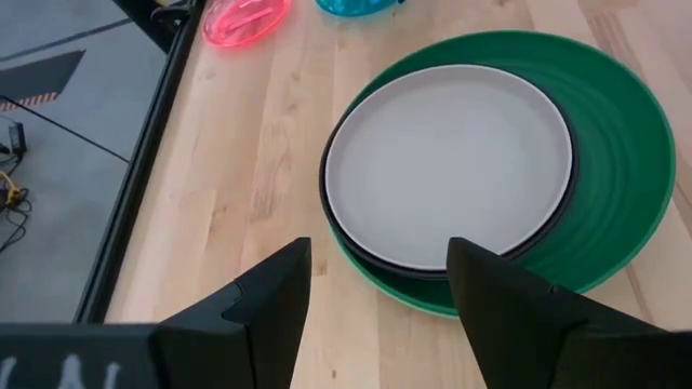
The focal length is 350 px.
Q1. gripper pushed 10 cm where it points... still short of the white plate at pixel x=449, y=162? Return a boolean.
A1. true

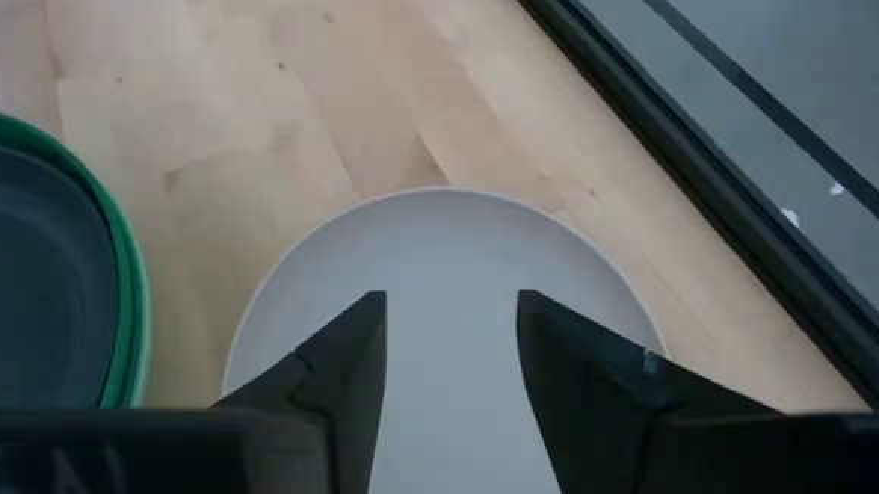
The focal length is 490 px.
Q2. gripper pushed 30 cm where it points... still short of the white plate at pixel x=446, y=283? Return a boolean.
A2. false

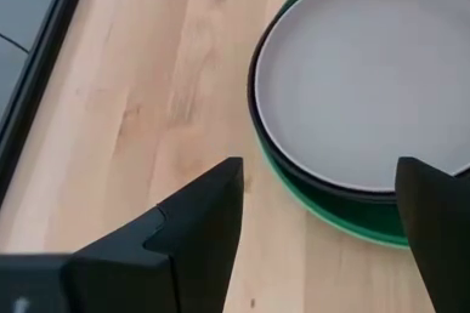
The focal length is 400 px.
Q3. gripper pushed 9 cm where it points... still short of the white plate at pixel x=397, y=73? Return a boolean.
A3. true

